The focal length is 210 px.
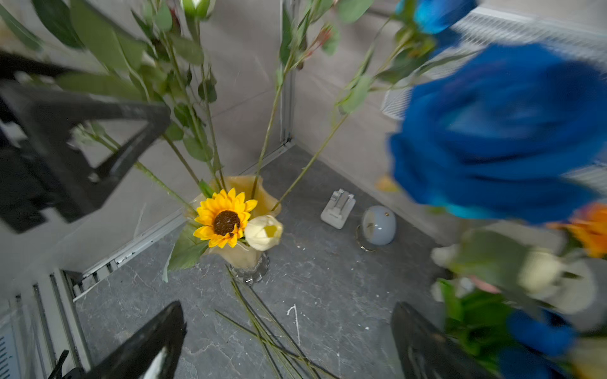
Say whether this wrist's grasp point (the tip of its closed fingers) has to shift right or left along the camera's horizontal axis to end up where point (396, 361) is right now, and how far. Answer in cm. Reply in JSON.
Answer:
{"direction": "right", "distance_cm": 19.0}

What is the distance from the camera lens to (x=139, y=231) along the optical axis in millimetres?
594

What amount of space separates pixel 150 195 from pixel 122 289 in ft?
0.702

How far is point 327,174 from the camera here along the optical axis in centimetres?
69.0

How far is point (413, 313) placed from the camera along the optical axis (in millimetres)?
83

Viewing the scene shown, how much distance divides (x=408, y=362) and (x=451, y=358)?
0.086 ft

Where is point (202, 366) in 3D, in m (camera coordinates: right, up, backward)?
(-0.167, -0.306, -0.394)

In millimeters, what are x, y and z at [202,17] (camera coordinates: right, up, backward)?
(-123, 222, -292)

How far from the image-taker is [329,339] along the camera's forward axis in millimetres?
426

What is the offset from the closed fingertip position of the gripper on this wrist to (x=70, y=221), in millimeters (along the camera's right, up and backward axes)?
(-131, 33, -29)

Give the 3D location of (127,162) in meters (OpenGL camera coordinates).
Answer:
(-0.113, 0.018, -0.147)

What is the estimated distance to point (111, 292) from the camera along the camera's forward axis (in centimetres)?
46.4

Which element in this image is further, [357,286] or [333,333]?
[357,286]

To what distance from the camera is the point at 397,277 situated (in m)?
0.501

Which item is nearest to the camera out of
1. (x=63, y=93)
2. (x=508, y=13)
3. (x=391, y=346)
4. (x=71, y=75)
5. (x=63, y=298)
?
(x=63, y=93)

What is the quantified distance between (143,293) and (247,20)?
627mm

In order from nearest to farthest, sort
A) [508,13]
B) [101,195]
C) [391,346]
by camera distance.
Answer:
1. [101,195]
2. [508,13]
3. [391,346]

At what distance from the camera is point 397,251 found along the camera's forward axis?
0.540 m

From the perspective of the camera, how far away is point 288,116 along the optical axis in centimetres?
75.2

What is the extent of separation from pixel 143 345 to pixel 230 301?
442 millimetres

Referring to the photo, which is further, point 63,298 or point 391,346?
point 63,298

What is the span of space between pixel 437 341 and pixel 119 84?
0.275 m

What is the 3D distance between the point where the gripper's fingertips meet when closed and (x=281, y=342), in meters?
0.400

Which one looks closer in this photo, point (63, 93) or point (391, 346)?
point (63, 93)

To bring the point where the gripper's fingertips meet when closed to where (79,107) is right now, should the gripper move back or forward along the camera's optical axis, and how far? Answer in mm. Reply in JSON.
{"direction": "forward", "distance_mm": 19}

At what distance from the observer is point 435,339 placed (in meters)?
0.071

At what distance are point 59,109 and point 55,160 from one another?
0.024 metres
